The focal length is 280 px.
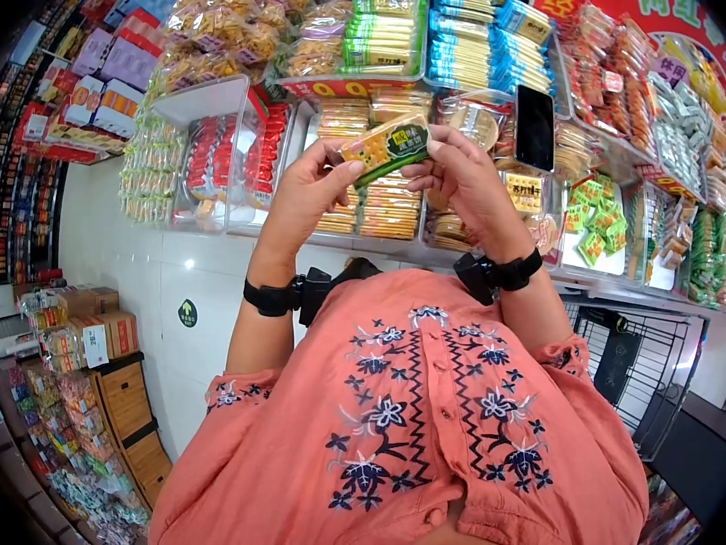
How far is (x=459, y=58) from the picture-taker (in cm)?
37.8

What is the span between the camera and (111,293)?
156.2 cm

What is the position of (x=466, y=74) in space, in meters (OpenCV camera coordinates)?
(0.184, -0.352, 0.380)

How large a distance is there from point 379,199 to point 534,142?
0.30 meters

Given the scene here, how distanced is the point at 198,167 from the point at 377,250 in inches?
19.14

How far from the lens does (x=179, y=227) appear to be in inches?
23.31

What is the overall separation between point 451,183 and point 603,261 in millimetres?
518

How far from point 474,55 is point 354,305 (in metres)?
0.50

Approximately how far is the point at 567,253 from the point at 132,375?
8.209ft

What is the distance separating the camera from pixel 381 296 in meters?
0.33

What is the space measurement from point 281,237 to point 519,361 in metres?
0.26

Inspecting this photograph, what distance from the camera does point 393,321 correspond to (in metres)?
0.30

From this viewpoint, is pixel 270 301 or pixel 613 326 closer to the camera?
pixel 270 301

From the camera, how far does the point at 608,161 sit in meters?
0.47

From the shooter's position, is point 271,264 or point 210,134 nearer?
point 271,264

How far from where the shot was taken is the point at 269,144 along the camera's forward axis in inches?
20.97

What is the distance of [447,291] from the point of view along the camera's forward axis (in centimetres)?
35.0

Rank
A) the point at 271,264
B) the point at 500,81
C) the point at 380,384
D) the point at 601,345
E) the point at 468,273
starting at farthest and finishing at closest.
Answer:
the point at 601,345 > the point at 500,81 > the point at 468,273 > the point at 271,264 > the point at 380,384

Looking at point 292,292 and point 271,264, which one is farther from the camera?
point 292,292

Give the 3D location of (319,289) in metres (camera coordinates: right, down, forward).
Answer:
(-0.051, 0.020, 0.326)

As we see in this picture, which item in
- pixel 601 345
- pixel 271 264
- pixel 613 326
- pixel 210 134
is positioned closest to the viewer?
pixel 271 264

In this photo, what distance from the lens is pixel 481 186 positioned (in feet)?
0.85

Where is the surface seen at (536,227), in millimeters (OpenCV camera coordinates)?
(316, -81, 435)
